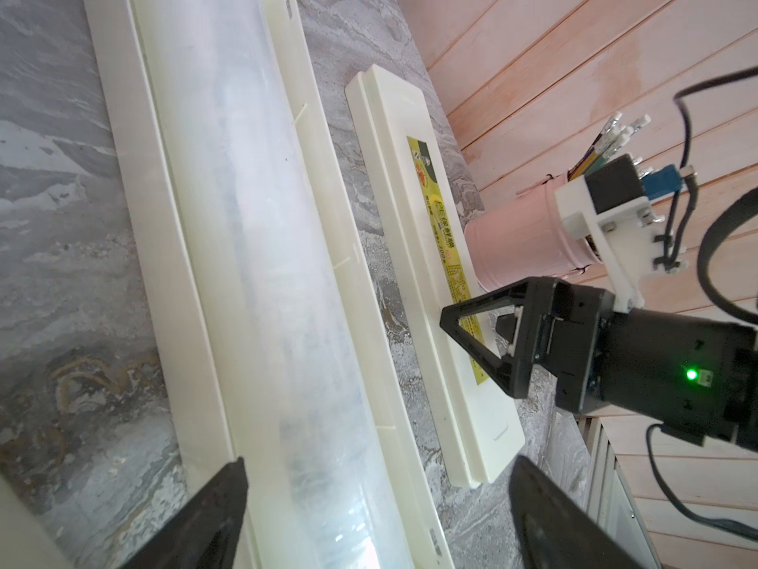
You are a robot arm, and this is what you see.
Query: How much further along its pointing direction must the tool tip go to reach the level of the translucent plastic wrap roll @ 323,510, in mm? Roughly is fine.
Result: ~6 millimeters
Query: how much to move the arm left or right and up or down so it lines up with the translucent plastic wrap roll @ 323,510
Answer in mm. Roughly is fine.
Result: left: 19 millimeters, down: 28 millimeters
